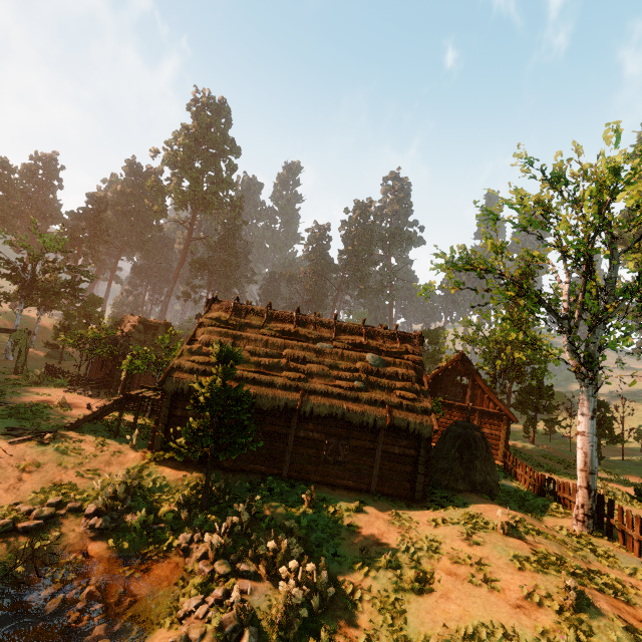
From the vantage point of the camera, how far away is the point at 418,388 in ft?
51.5

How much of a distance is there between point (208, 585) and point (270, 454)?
5.75 m

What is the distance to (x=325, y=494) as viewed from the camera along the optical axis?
13.5m

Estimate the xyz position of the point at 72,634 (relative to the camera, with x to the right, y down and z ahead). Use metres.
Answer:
(-5.61, 7.08, 7.25)

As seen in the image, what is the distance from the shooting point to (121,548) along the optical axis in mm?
10008

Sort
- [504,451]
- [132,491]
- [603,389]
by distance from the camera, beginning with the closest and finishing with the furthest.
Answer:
[132,491], [504,451], [603,389]

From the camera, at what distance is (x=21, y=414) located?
16297 mm

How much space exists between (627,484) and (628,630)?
24940mm

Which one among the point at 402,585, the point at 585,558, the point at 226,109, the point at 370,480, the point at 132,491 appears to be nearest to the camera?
the point at 402,585

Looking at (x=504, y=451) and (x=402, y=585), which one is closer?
(x=402, y=585)

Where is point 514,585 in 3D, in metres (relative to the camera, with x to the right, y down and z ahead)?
(4.96, 6.79, 8.25)

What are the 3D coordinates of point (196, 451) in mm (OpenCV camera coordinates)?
(-4681, 4906, 12031)

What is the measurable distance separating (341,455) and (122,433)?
11.1 metres

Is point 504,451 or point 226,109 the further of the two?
point 226,109

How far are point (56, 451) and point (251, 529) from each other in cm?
897

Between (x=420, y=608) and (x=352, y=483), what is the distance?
6299mm

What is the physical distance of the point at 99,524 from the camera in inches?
404

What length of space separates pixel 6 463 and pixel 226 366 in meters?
8.79

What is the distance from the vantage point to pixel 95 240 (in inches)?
2354

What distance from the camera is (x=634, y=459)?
34.9m

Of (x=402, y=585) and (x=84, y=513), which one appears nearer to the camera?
(x=402, y=585)

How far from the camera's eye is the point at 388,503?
1362 cm

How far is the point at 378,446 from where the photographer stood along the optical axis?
14516 millimetres
